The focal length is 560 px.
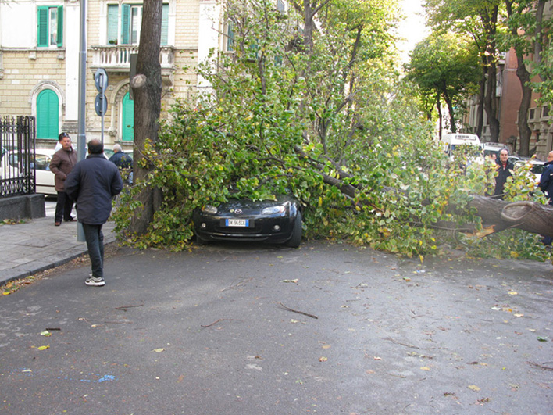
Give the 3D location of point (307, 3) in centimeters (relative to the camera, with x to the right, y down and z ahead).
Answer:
(105, -692, 1889)

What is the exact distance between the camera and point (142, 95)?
9720mm

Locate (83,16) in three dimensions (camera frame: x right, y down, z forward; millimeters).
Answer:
(-3255, -3222, 9416)

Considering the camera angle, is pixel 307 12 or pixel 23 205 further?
pixel 307 12

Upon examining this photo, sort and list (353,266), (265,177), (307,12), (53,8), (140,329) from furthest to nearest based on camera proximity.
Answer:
(53,8) > (307,12) > (265,177) > (353,266) > (140,329)

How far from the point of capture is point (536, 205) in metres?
8.57

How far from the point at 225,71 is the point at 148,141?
98.9 inches

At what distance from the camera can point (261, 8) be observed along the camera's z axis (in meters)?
10.8

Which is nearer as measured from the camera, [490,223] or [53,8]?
[490,223]

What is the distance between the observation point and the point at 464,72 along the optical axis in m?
43.4

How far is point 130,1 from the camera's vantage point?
27.4 metres

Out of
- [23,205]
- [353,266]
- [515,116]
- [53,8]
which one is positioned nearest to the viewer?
[353,266]

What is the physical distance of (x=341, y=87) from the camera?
1238 centimetres

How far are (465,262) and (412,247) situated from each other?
2.86 feet

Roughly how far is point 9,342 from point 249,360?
211 cm

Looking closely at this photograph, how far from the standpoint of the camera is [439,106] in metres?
48.6

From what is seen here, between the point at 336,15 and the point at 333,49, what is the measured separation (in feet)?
52.6

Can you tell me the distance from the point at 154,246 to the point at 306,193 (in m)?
2.82

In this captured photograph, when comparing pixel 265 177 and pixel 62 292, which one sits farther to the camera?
pixel 265 177

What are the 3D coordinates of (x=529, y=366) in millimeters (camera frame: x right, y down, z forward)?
(2077, 1310, 4577)

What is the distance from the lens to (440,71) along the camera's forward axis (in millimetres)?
43272

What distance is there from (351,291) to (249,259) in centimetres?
224

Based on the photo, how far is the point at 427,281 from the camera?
24.6 feet
